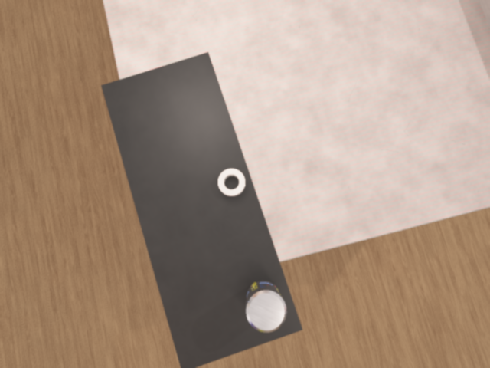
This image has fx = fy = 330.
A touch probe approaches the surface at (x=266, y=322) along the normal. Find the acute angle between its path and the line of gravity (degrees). 0
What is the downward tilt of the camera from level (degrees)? 81
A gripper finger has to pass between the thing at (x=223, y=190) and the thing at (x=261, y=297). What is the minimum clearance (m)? 0.177
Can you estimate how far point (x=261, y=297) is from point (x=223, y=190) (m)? 0.226
